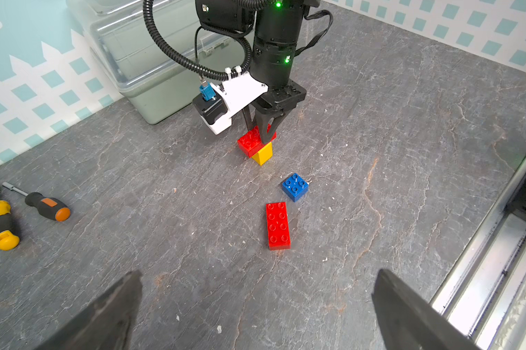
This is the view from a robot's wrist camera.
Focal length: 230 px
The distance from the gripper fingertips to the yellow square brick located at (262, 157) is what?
0.328 m
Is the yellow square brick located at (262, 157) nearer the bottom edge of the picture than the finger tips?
no
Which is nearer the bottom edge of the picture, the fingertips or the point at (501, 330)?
the point at (501, 330)
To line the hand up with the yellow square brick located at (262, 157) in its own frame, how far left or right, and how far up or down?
right by 0.012 m and down by 0.106 m
